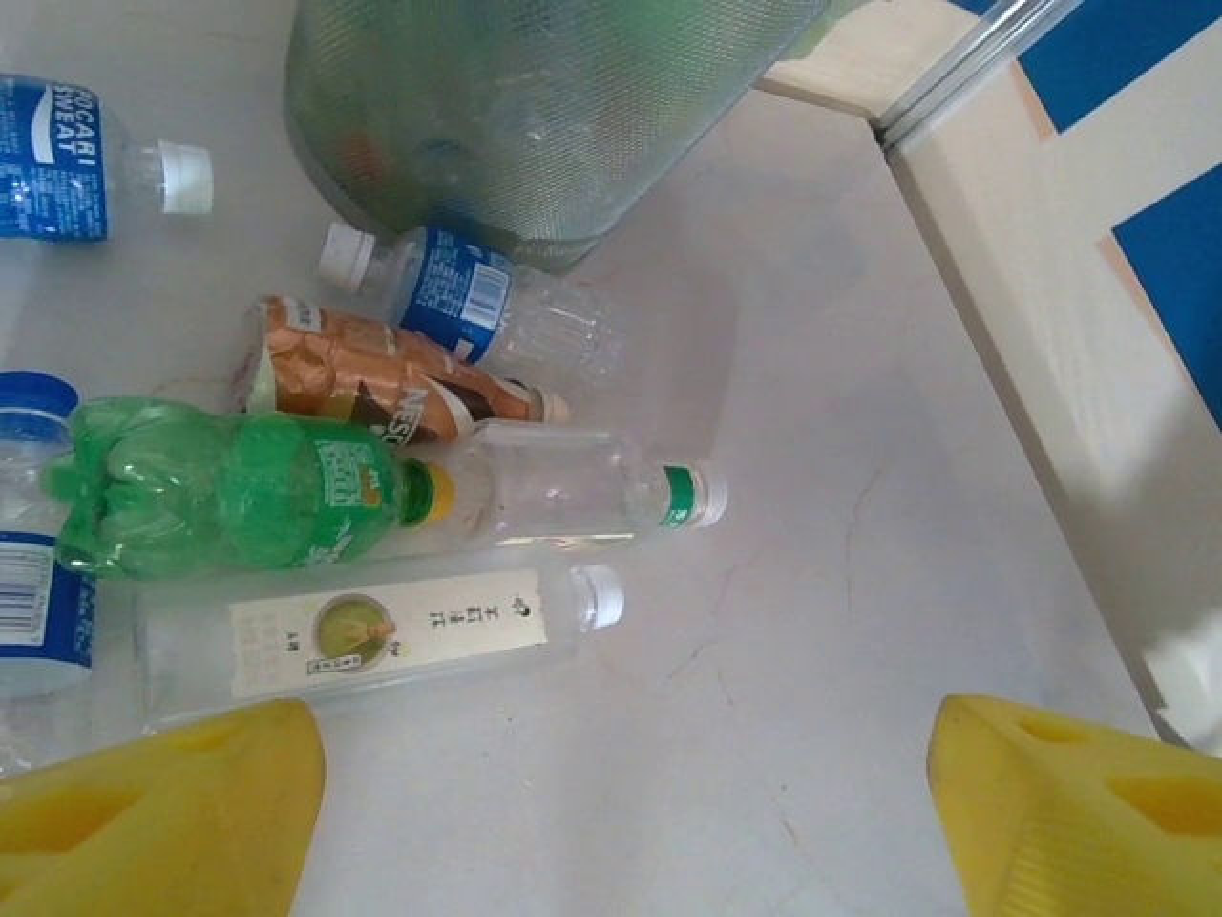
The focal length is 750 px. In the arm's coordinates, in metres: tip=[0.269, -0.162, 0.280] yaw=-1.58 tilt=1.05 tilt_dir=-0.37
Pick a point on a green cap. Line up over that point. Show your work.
Green cap: pixel (680, 497)
Going straight down, the gripper lands at: (275, 825)
Gap right in the image ≈ 0.172 m
Gap up in the image ≈ 0.164 m
Image right, in the arm's axes = (cos(yaw), sin(yaw)) = (cos(-1.58), sin(-1.58)) = (-0.009, -1.000)
Image up, in the arm's axes = (-sin(yaw), cos(yaw)) = (1.000, -0.009)
Move = gap right × image right + gap up × image up = 0.172 × (-0.009, -1.000) + 0.164 × (1.000, -0.009) = (0.162, -0.173) m
Target = tip + move = (0.269, -0.162) + (0.162, -0.173) = (0.431, -0.335) m
Distance to move = √(0.162² + (-0.173)²) = 0.237 m
Lined up already (within 0.02 m)? 0.237 ≥ 0.02, so no
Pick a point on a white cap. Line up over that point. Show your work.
White cap: pixel (604, 597)
Going straight down, the gripper lands at: (275, 825)
Gap right in the image ≈ 0.123 m
Gap up in the image ≈ 0.099 m
Image right, in the arm's axes = (cos(yaw), sin(yaw)) = (cos(-1.58), sin(-1.58)) = (-0.009, -1.000)
Image up, in the arm's axes = (-sin(yaw), cos(yaw)) = (1.000, -0.009)
Move = gap right × image right + gap up × image up = 0.123 × (-0.009, -1.000) + 0.099 × (1.000, -0.009) = (0.098, -0.124) m
Target = tip + move = (0.269, -0.162) + (0.098, -0.124) = (0.367, -0.286) m
Distance to move = √(0.098² + (-0.124)²) = 0.158 m
Lined up already (within 0.02 m)? 0.158 ≥ 0.02, so no
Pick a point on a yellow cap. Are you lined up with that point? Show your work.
Yellow cap: pixel (442, 493)
Going straight down, the gripper lands at: (275, 825)
Gap right in the image ≈ 0.044 m
Gap up in the image ≈ 0.141 m
Image right, in the arm's axes = (cos(yaw), sin(yaw)) = (cos(-1.58), sin(-1.58)) = (-0.009, -1.000)
Image up, in the arm's axes = (-sin(yaw), cos(yaw)) = (1.000, -0.009)
Move = gap right × image right + gap up × image up = 0.044 × (-0.009, -1.000) + 0.141 × (1.000, -0.009) = (0.141, -0.045) m
Target = tip + move = (0.269, -0.162) + (0.141, -0.045) = (0.410, -0.207) m
Distance to move = √(0.141² + (-0.045)²) = 0.148 m
Lined up (within 0.02 m)? 0.148 ≥ 0.02, so no
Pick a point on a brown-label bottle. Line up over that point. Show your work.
Brown-label bottle: pixel (373, 373)
Going straight down, the gripper lands at: (275, 825)
Gap right in the image ≈ -0.003 m
Gap up in the image ≈ 0.175 m
Image right, in the arm's axes = (cos(yaw), sin(yaw)) = (cos(-1.58), sin(-1.58)) = (-0.009, -1.000)
Image up, in the arm's axes = (-sin(yaw), cos(yaw)) = (1.000, -0.009)
Move = gap right × image right + gap up × image up = -0.003 × (-0.009, -1.000) + 0.175 × (1.000, -0.009) = (0.175, 0.001) m
Target = tip + move = (0.269, -0.162) + (0.175, 0.001) = (0.444, -0.161) m
Distance to move = √(0.175² + 0.001²) = 0.175 m
Lined up already (within 0.02 m)? 0.175 ≥ 0.02, so no
